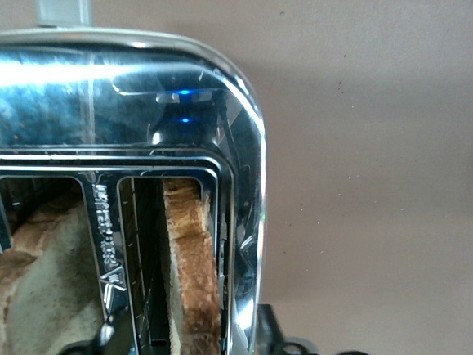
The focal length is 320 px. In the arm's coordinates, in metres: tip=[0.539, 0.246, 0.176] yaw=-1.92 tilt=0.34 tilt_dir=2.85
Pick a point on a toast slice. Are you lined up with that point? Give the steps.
Toast slice: pixel (194, 279)
Spot straight below the gripper: (194, 319)
Gap right in the image ≈ 0.003 m
Gap up in the image ≈ 0.048 m
Image right, in the arm's axes = (cos(yaw), sin(yaw)) = (cos(-1.92), sin(-1.92)) = (-0.342, -0.940)
Image up, in the arm's axes = (-sin(yaw), cos(yaw)) = (0.940, -0.342)
Move = gap right * image right + gap up * image up = 0.003 * (-0.342, -0.940) + 0.048 * (0.940, -0.342) = (0.044, -0.019) m
Target = tip + move = (0.539, 0.246) + (0.044, -0.019) = (0.583, 0.227) m
Distance to move = sqrt(0.044^2 + (-0.019)^2) = 0.048 m
Lined up (within 0.02 m)? 0.048 >= 0.02, so no
